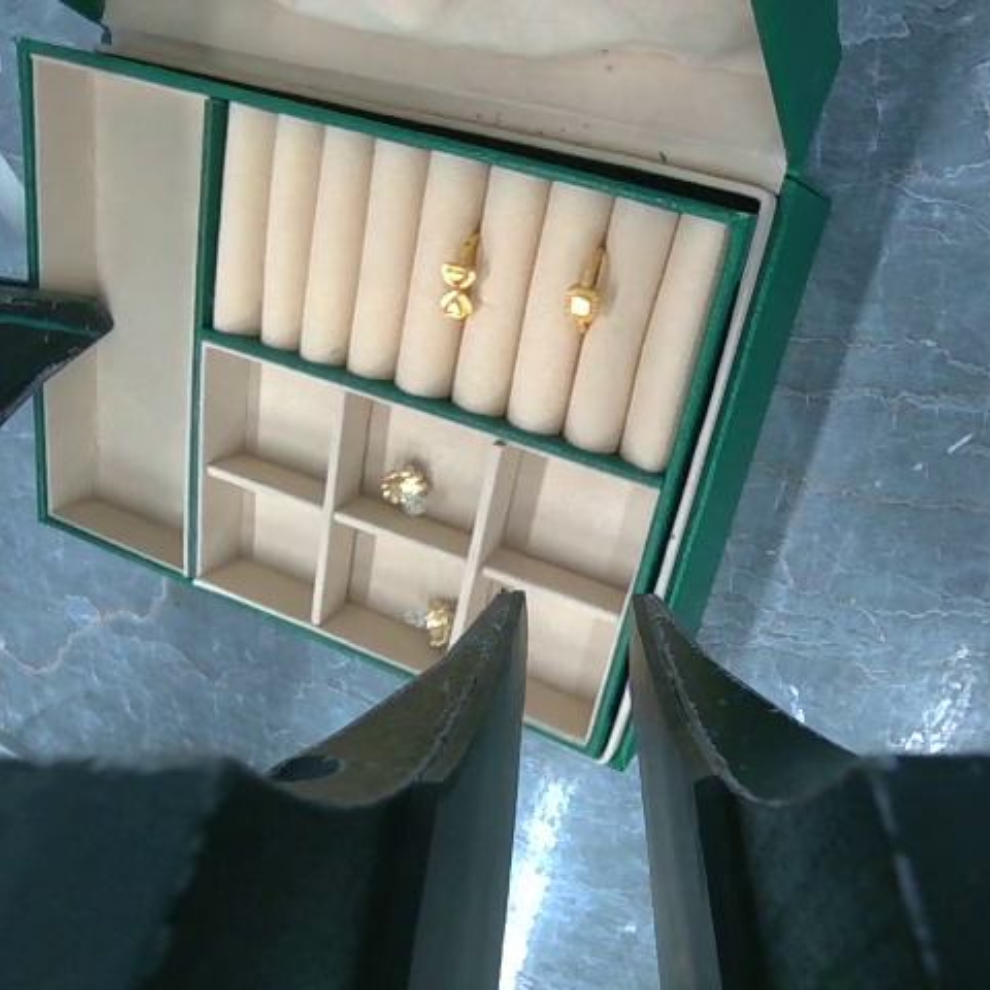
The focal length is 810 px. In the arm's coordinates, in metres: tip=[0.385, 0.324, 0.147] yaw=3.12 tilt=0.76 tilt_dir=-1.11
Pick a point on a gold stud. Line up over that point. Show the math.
Gold stud: pixel (456, 273)
Spot straight below the gripper: (691, 522)
Offset right in the picture ≈ -0.065 m
Offset up in the picture ≈ 0.066 m
Picture right, in the arm's axes = (cos(yaw), sin(yaw)) = (cos(3.12), sin(3.12)) = (-1.000, 0.022)
Picture up, in the arm's axes = (-sin(yaw), cos(yaw)) = (-0.022, -1.000)
Move = offset right × picture right + offset up × picture up = -0.065 × (-1.000, 0.022) + 0.066 × (-0.022, -1.000) = (0.064, -0.067) m
New position = tip + move = (0.385, 0.324) + (0.064, -0.067) = (0.449, 0.257) m
Length of the move = √(0.064² + (-0.067)²) = 0.093 m
Lined up before the move (within 0.02 m)? 0.093 ≥ 0.02, so no
